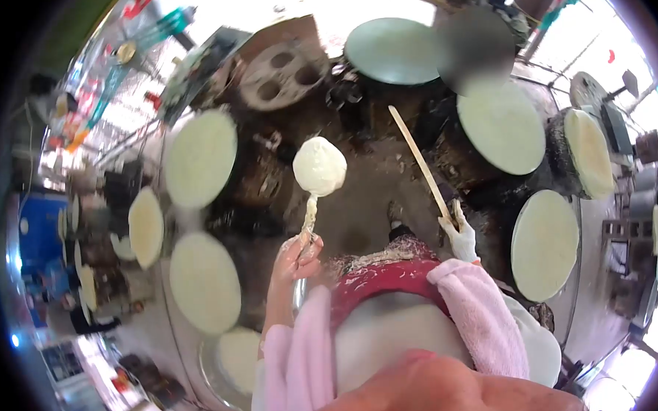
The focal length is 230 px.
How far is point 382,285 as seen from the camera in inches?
11.14

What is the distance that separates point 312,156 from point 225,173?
0.424 meters

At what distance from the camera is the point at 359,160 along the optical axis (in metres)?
1.486

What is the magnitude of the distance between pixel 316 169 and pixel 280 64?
637mm

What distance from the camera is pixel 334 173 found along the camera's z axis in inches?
17.21

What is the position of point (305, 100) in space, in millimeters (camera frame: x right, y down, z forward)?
(-85, -374, 749)

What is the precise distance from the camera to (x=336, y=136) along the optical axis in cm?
112.5

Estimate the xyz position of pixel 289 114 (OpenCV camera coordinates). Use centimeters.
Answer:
(-15.3, -35.1, 82.1)

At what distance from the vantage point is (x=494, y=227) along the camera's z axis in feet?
2.352

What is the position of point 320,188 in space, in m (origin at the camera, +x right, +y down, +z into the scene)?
(-0.017, -0.034, 0.441)

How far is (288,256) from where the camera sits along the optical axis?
0.361m

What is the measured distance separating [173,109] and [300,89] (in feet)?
2.055

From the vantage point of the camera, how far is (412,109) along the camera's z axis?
855 mm

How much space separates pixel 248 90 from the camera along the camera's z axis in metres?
0.789

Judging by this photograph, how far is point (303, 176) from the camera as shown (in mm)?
445
